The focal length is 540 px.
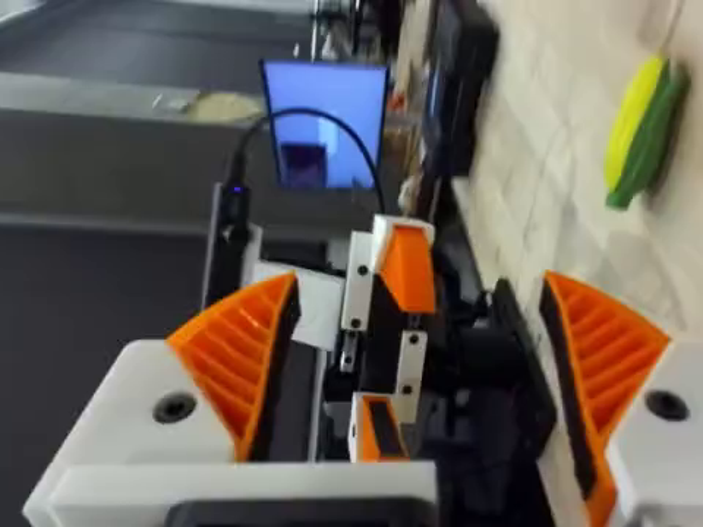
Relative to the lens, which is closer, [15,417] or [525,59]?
[525,59]

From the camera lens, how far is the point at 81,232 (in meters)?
3.632

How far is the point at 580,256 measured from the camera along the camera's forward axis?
0.431 m

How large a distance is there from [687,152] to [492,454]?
1689mm

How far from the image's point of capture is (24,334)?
291.8 cm

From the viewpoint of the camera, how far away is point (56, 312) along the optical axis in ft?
10.042

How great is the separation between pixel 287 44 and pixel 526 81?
6196mm

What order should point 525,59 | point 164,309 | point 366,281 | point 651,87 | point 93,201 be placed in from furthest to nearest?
point 93,201
point 164,309
point 525,59
point 366,281
point 651,87

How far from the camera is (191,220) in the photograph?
3.738m

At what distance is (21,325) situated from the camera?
2.960m

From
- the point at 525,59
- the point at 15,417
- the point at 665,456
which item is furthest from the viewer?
the point at 15,417

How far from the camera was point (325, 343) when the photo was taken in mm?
423

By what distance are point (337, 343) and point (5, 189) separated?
3701 mm

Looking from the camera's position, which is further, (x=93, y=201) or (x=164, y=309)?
(x=93, y=201)

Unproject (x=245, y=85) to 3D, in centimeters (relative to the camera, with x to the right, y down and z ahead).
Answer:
(-98.2, -166.9, 511.1)

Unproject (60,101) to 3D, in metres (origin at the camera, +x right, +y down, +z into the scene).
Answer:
(-1.690, -0.951, 3.304)

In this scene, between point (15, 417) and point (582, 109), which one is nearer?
point (582, 109)

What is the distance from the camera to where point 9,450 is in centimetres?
241.3

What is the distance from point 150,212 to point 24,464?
1.728m

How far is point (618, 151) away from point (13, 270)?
362.7 centimetres

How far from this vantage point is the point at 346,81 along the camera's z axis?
1.625 metres

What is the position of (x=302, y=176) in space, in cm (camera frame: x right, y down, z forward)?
(-17.5, -31.9, 197.6)

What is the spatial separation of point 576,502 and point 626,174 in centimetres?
26.6
